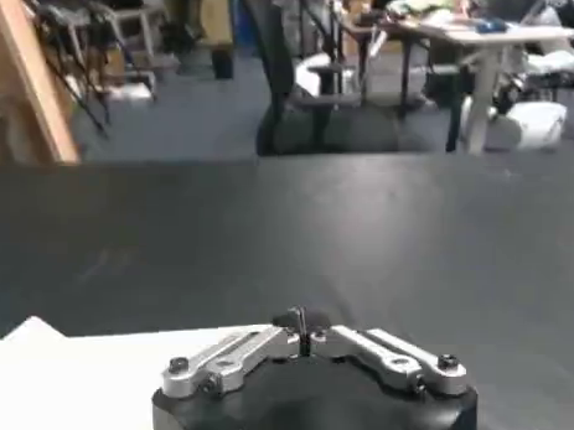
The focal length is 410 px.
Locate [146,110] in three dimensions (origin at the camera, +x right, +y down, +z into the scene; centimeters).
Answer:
(-138.3, -102.5, 397.2)

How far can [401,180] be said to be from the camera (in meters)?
0.41

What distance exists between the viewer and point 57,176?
1.535 ft

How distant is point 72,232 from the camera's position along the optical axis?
0.35m

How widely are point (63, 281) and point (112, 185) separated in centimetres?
17.1

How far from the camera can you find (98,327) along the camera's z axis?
0.25 meters

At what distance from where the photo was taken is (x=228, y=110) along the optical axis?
388.8cm

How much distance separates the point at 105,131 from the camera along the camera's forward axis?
3430mm

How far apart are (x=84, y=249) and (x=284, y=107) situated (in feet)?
4.00

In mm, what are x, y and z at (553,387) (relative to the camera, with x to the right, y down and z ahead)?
(130, 84, 196)

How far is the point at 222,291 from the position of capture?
27.2 centimetres

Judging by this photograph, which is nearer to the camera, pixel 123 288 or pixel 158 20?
pixel 123 288

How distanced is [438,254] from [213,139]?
3.04m

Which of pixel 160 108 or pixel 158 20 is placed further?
pixel 158 20

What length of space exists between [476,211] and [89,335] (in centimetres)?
31.2

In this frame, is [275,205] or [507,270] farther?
[275,205]

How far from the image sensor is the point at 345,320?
0.24 metres

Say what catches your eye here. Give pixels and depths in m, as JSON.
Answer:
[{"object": "T-shirt", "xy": [31, 372], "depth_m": 0.215}]
